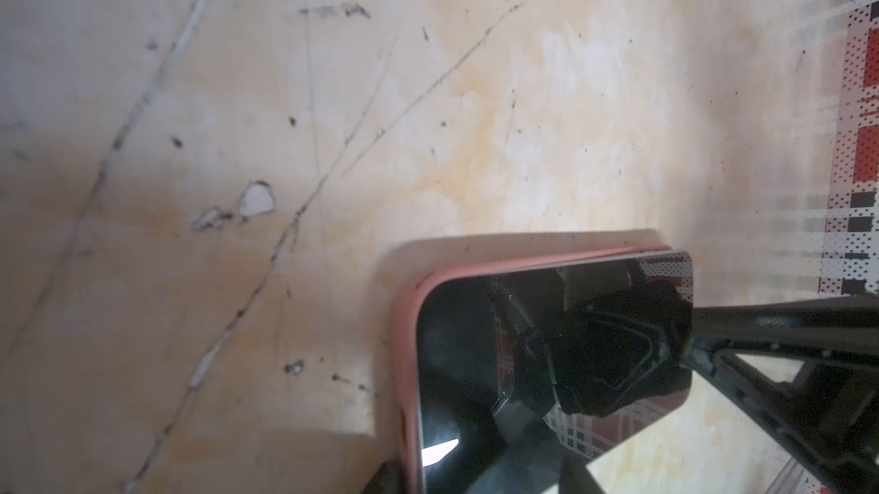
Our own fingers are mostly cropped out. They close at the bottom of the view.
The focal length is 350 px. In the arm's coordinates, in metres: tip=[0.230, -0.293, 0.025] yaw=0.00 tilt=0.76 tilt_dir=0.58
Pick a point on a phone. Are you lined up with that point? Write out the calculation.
Phone: at (533, 374)
Spot straight below the gripper: (466, 473)
Gap right in the picture ~ 0.024 m
Gap up in the picture ~ 0.022 m
Picture right, in the arm's axes = (cos(yaw), sin(yaw)) = (cos(0.00), sin(0.00)) = (1.000, 0.000)
Picture up, in the arm's axes = (-sin(yaw), cos(yaw)) = (0.000, 1.000)
Move = gap right * picture right + gap up * picture up = 0.024 * (1.000, 0.000) + 0.022 * (0.000, 1.000) = (0.024, 0.022) m
New position = tip + move = (0.230, -0.293) + (0.024, 0.022) = (0.254, -0.271) m
Length of the move = sqrt(0.024**2 + 0.022**2) = 0.033 m
Lined up (within 0.02 m)? 0.033 >= 0.02, so no
